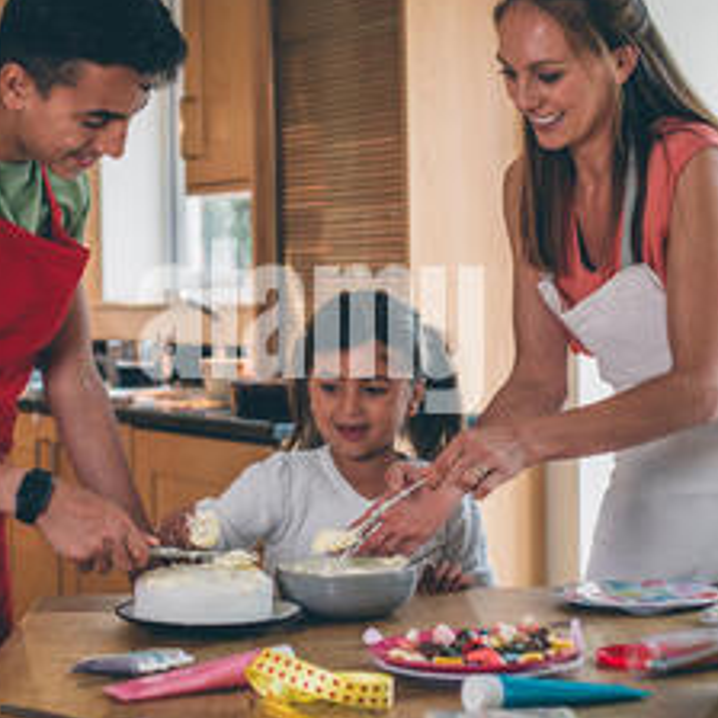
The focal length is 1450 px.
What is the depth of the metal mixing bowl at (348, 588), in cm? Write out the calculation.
Edges: (275, 579), (419, 581)
Real size ≈ 14.8 cm
Size in pixels = √((419 − 275)² + (581 − 579)²) = 144 px
Distance = focal length × real size ÷ size in pixels = 1450 × 14.8 ÷ 144 = 149.0 cm
